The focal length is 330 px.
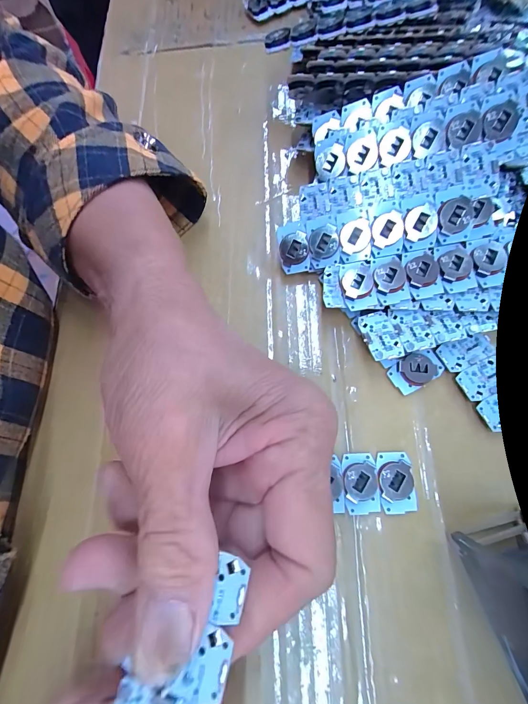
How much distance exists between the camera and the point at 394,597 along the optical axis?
16.0 cm

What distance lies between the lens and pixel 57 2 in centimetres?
61.4

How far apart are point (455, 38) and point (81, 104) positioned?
0.225 m

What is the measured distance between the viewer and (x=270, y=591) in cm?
9.9

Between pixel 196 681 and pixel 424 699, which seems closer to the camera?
pixel 196 681

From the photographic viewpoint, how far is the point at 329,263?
0.205 metres

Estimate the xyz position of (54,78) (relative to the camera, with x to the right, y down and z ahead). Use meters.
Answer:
(-0.123, -0.160, 0.195)

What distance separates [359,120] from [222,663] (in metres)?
0.256

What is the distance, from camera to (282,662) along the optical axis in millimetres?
157

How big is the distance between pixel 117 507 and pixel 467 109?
0.850 feet

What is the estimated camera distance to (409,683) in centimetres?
15.0

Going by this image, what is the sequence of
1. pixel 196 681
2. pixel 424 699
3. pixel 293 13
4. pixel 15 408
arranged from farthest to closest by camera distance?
pixel 293 13 → pixel 15 408 → pixel 424 699 → pixel 196 681

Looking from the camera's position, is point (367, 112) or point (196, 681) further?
point (367, 112)

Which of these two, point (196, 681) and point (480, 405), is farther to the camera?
point (480, 405)

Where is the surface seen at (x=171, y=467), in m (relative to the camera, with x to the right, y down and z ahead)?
(-0.027, 0.033, 0.095)

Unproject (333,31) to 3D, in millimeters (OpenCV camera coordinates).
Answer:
(47, -215, 223)

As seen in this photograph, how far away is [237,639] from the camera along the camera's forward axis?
96 mm

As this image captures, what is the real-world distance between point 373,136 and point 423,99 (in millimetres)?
34

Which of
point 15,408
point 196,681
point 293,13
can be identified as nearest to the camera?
point 196,681

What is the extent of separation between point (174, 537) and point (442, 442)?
0.498 feet

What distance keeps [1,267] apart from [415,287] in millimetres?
223

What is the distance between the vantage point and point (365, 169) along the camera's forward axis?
0.196 m

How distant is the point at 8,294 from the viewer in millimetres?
180
